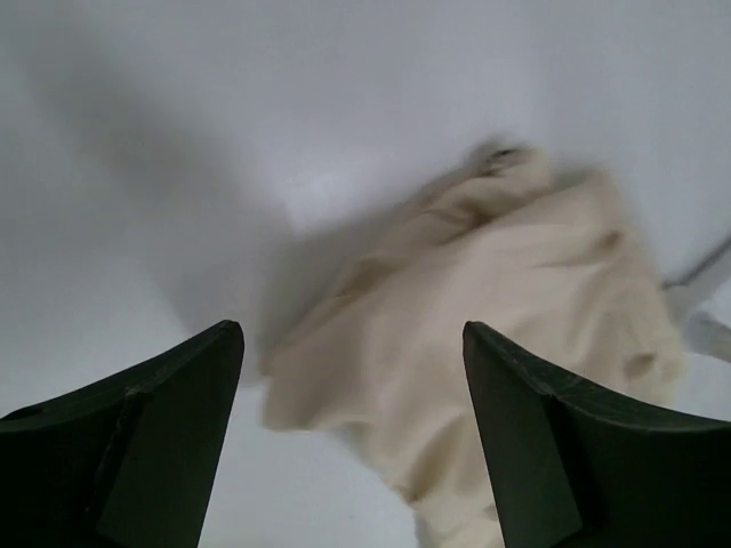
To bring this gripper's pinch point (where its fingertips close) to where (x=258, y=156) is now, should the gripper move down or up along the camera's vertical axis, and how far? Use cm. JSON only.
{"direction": "up", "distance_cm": 6.9}

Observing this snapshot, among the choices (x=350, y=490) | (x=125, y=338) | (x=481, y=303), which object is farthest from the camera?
(x=350, y=490)

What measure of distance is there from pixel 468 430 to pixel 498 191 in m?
0.13

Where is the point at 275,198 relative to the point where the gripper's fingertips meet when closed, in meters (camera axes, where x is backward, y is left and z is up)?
(-0.051, 0.036, 0.053)

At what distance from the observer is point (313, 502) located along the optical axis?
268 millimetres

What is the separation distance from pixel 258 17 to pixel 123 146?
73 mm

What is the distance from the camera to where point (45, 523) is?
6.3cm

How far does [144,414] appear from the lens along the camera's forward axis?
84 millimetres

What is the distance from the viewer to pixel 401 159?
0.22 meters

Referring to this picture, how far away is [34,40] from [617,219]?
0.996 ft

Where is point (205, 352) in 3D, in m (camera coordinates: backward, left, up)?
(-0.115, 0.042, -0.019)

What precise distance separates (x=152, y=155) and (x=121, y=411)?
0.419ft

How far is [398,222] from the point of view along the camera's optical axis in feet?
0.76

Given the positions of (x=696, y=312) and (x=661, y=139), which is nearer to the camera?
(x=661, y=139)

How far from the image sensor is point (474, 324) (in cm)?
13.5

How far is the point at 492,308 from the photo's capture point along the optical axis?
251mm

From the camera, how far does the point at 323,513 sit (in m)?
0.27

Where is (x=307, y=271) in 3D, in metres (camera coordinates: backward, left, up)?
(-0.219, 0.030, 0.005)

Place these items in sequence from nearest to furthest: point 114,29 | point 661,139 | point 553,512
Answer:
point 553,512 → point 114,29 → point 661,139

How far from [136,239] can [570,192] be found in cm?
22.5

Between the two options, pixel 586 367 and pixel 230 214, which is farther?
pixel 586 367

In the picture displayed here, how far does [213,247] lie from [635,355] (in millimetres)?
310

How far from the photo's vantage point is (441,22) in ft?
0.69

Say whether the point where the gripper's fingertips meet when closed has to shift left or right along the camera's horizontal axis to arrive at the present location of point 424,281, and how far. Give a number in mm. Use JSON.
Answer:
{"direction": "right", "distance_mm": 33}

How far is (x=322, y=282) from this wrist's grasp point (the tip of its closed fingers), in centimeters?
7.8

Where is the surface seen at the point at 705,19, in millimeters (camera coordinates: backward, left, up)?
(-288, -218, 169)

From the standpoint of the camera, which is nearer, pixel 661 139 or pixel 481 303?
pixel 481 303
